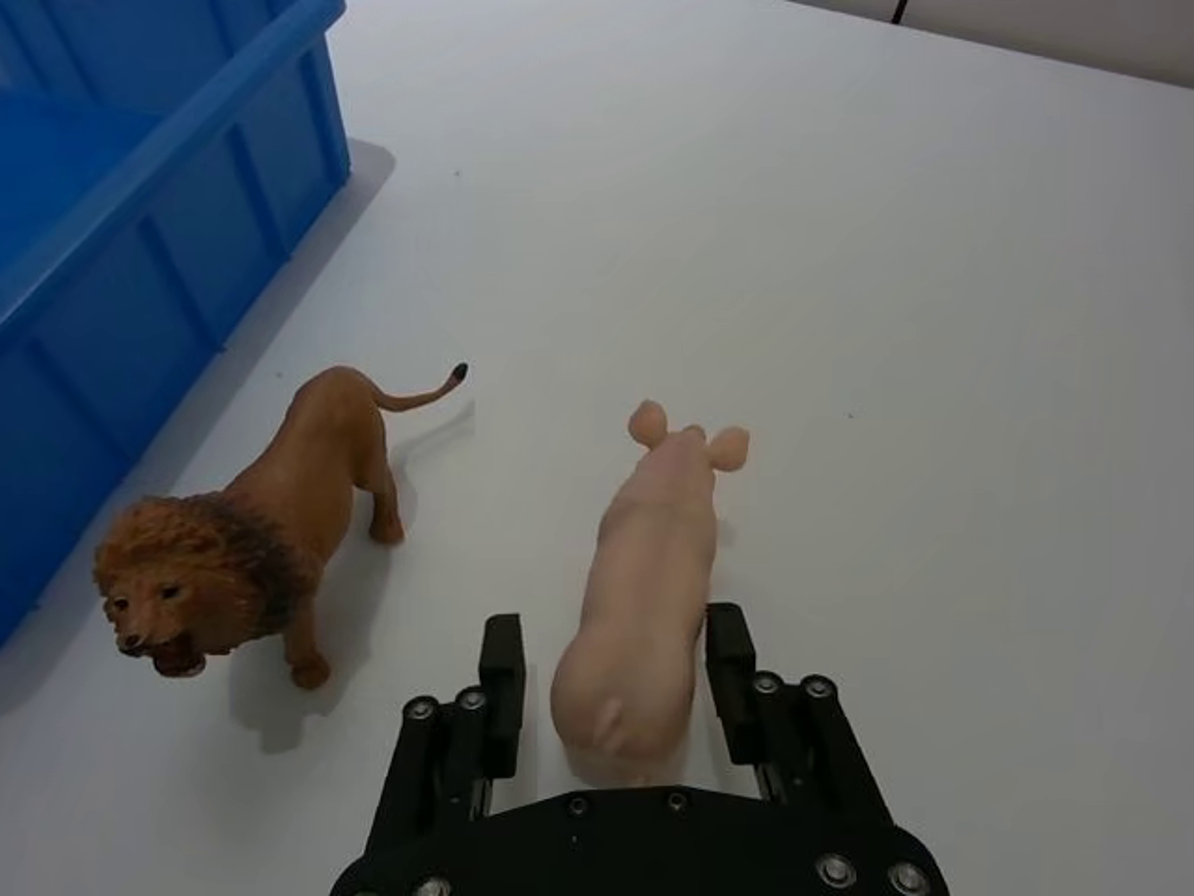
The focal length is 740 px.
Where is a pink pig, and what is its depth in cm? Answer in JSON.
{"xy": [650, 560], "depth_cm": 16.9}
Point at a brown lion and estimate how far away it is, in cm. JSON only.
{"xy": [263, 534], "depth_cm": 14.7}
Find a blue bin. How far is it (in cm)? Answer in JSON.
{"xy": [133, 241], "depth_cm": 19.3}
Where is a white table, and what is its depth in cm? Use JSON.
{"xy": [896, 279], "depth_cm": 29.5}
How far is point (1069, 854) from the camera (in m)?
0.18
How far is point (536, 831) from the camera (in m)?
0.11
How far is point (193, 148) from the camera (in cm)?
20.1
